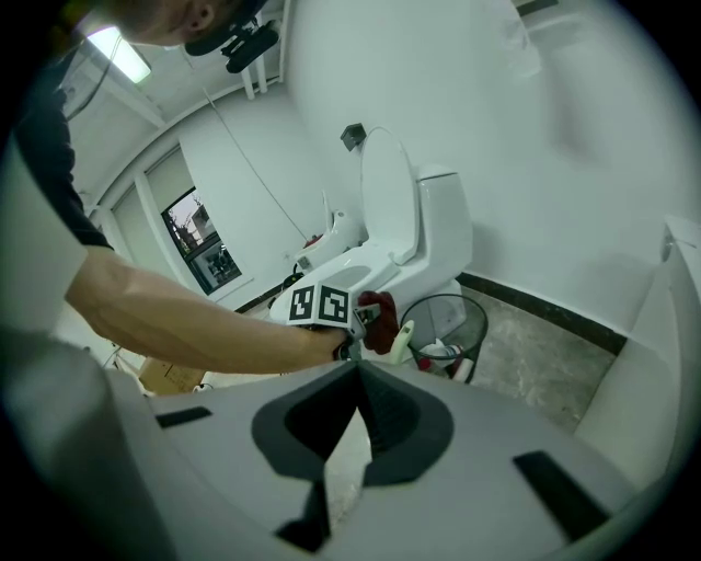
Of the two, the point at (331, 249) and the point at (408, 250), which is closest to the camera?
point at (408, 250)

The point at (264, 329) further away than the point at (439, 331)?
No

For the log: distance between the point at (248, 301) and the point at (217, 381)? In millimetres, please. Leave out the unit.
1180

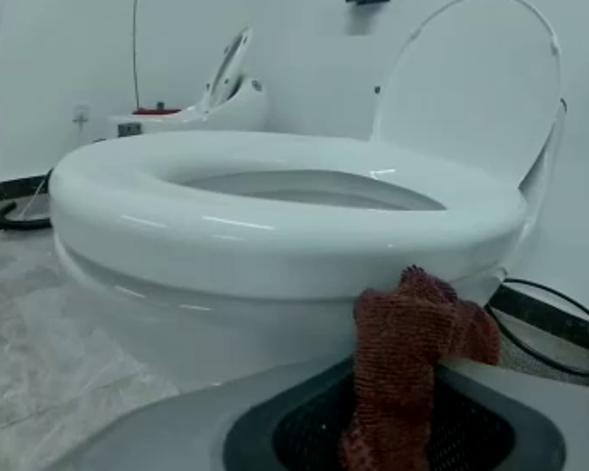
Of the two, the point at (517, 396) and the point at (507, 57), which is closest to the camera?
point at (517, 396)

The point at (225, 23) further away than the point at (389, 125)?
Yes

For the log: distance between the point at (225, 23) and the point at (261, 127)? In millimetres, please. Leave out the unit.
1033

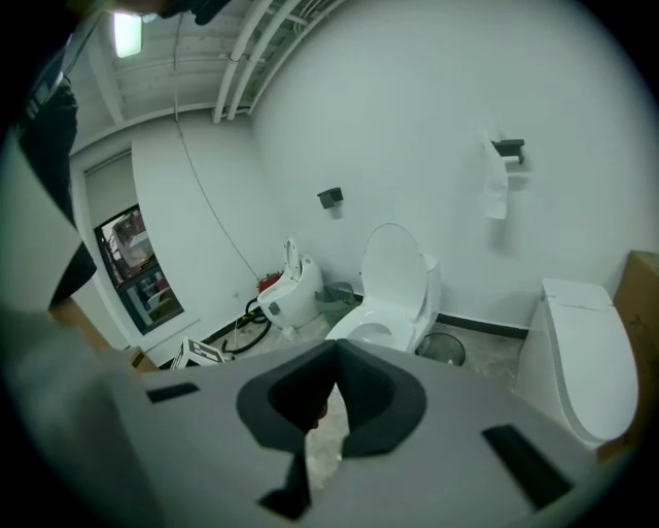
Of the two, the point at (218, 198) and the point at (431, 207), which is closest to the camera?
point at (431, 207)

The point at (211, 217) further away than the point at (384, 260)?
Yes

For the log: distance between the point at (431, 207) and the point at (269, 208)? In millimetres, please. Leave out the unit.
1862

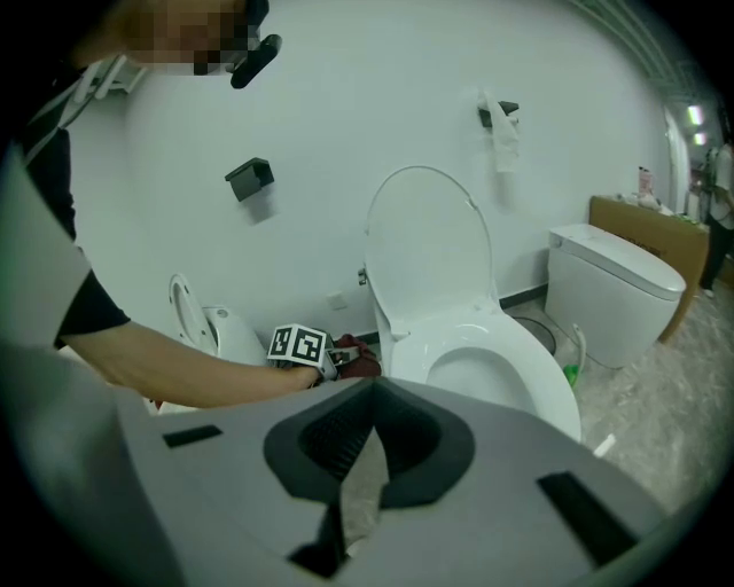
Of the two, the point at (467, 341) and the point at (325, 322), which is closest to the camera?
point at (467, 341)

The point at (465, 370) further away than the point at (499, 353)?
Yes

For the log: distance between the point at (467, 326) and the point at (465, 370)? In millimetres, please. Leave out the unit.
189

